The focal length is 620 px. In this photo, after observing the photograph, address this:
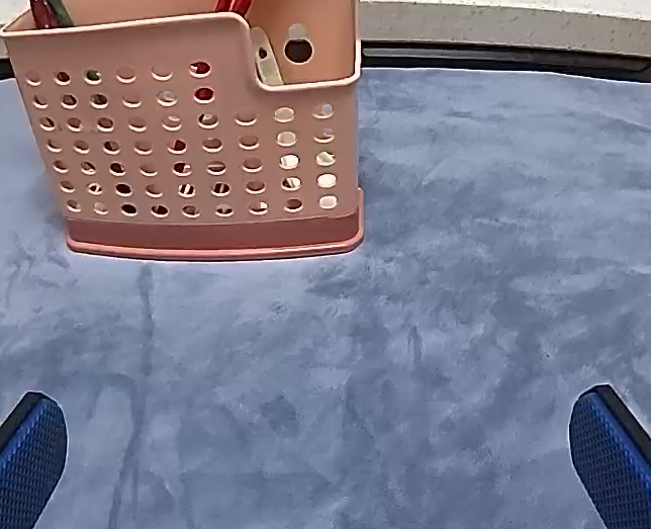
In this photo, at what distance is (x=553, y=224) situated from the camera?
357mm

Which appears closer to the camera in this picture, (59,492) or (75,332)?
(59,492)

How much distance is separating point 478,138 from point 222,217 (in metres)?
0.20

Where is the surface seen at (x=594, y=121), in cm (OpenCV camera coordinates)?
(20.7, -10.7, 44.2)

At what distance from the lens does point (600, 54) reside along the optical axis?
0.52 meters

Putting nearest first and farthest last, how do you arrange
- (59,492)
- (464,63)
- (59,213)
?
(59,492) < (59,213) < (464,63)

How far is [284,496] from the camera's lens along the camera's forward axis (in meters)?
0.25

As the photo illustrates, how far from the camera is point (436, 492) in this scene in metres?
0.24

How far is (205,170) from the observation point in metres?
0.32

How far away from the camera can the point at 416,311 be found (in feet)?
1.03

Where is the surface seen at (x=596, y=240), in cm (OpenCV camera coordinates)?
(15.9, -1.3, 34.4)

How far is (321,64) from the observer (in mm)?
335

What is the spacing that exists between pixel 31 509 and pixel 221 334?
0.22 metres

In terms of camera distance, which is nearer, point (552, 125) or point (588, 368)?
point (588, 368)

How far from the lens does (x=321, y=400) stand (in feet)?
0.92

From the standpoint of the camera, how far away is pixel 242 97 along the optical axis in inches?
11.40

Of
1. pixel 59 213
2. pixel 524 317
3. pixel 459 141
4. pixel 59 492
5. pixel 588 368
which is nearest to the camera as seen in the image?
pixel 59 492

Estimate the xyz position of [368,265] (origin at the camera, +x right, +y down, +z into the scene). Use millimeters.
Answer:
(23, 1, 343)

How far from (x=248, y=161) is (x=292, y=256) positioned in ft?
0.21

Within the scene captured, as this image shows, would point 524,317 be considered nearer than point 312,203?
Yes

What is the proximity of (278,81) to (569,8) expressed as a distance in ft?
1.04

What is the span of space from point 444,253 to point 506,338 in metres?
0.07

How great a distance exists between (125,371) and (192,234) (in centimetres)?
9.0
